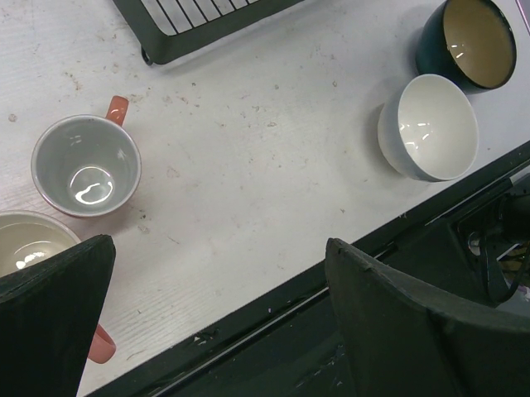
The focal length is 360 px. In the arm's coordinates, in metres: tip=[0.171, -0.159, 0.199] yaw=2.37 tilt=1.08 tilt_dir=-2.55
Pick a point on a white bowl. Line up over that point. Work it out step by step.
White bowl: at (429, 124)
Where the gripper would land: (151, 251)
Error right in the picture ≈ 0.314 m
Error up in the picture ≈ 0.155 m
Picture right, in the arm's axes = (cos(yaw), sin(yaw)) = (cos(2.37), sin(2.37)) = (-0.717, 0.697)
Picture up, in the arm's axes = (-sin(yaw), cos(yaw)) = (-0.697, -0.717)
Move = error right * picture right + error up * picture up = 0.314 * (-0.717, 0.697) + 0.155 * (-0.697, -0.717) = (-0.333, 0.108) m
Target = tip + move = (0.171, -0.159) + (-0.333, 0.108) = (-0.162, -0.051) m
Length of the move = sqrt((-0.333)^2 + 0.108^2) = 0.350 m
Lined up already (within 0.02 m)? 0.350 >= 0.02, so no
